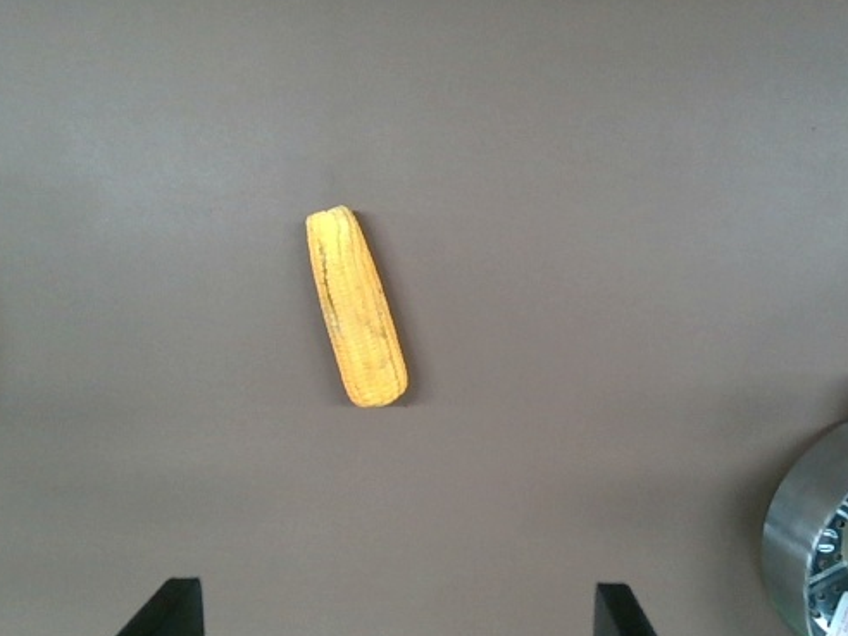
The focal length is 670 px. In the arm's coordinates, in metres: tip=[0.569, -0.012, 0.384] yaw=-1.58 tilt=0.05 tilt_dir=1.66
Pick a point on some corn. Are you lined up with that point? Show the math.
Corn: at (347, 280)
Where the gripper would land: (453, 372)
Error right in the picture ≈ -0.077 m
Error up in the picture ≈ 0.076 m
Picture right, in the arm's axes = (cos(yaw), sin(yaw)) = (cos(-1.58), sin(-1.58)) = (-0.009, -1.000)
Picture up, in the arm's axes = (-sin(yaw), cos(yaw)) = (1.000, -0.009)
Move = error right * picture right + error up * picture up = -0.077 * (-0.009, -1.000) + 0.076 * (1.000, -0.009) = (0.077, 0.076) m
New position = tip + move = (0.569, -0.012) + (0.077, 0.076) = (0.646, 0.064) m
Distance to move = sqrt(0.077^2 + 0.076^2) = 0.108 m
Lined up (within 0.02 m)? 0.108 >= 0.02, so no
